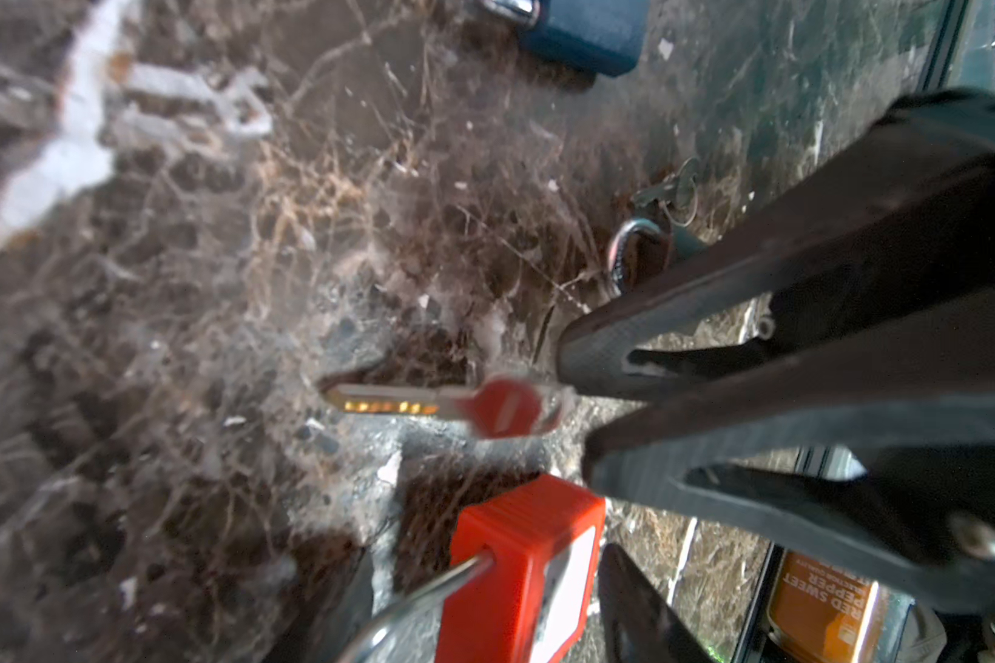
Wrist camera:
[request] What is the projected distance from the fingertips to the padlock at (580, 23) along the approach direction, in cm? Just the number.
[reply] 5.6
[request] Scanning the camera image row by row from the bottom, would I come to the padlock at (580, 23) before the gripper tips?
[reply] no
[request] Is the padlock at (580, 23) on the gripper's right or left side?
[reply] right
